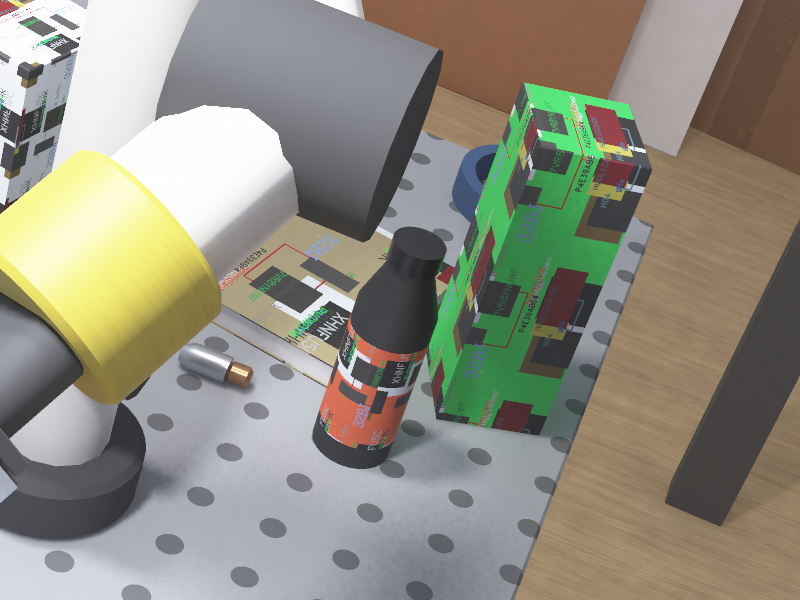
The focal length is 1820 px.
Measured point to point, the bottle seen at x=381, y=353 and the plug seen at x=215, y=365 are 11.8 cm apart.
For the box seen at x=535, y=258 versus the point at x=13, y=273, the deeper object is the box seen at x=535, y=258.
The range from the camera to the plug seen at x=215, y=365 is 105.9 cm.
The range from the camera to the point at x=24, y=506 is 91.1 cm.
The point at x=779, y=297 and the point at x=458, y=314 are 136.1 cm apart.
